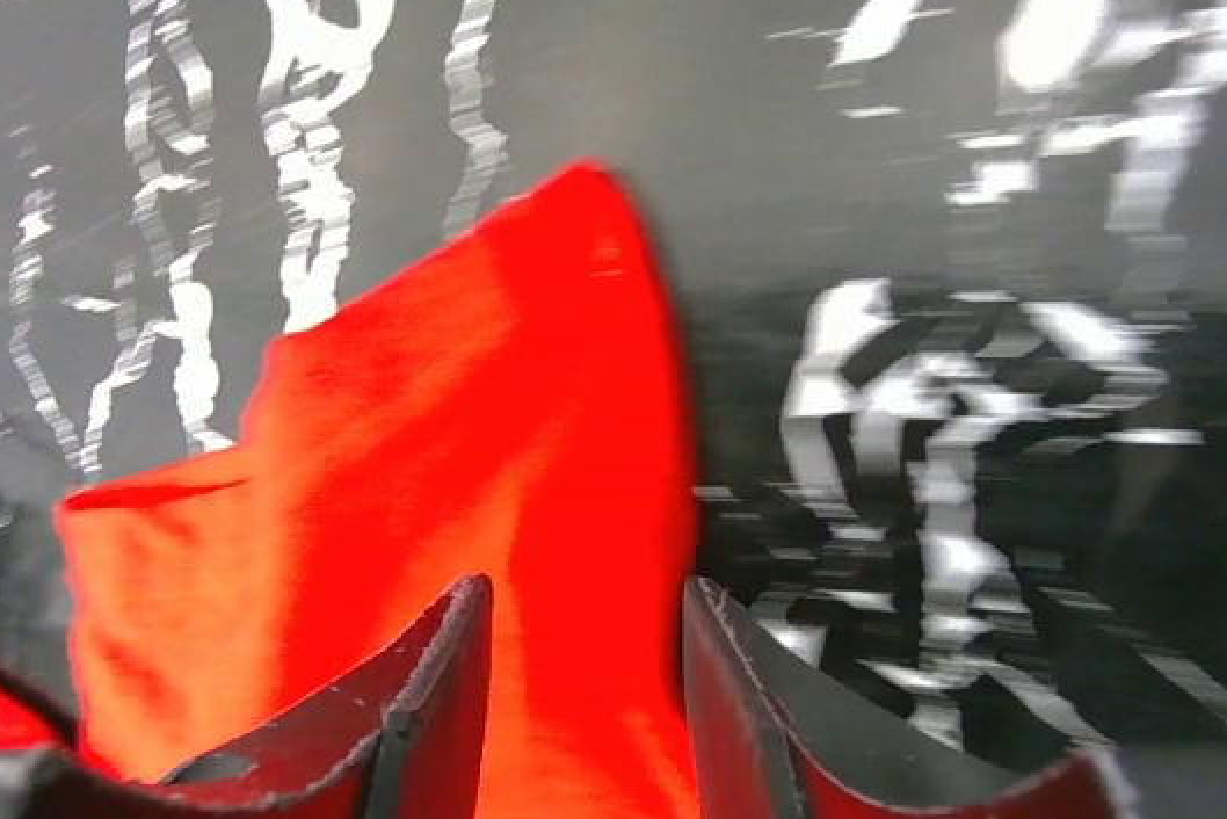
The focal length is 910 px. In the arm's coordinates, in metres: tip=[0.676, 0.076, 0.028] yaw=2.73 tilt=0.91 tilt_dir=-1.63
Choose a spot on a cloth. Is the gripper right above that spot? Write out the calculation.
Cloth: pixel (483, 418)
Going straight down, the gripper lands at: (598, 593)
Error right in the picture ~ -0.019 m
Error up in the picture ~ 0.030 m
Picture right, in the arm's axes = (cos(yaw), sin(yaw)) = (cos(2.73), sin(2.73)) = (-0.916, 0.400)
Picture up, in the arm's axes = (-sin(yaw), cos(yaw)) = (-0.400, -0.916)
Move = error right * picture right + error up * picture up = -0.019 * (-0.916, 0.400) + 0.030 * (-0.400, -0.916) = (0.005, -0.035) m
Goal = tip + move = (0.676, 0.076) + (0.005, -0.035) = (0.681, 0.041) m
Distance to move = sqrt(0.005**2 + (-0.035)**2) = 0.035 m
Lined up (within 0.02 m)? 0.035 >= 0.02, so no
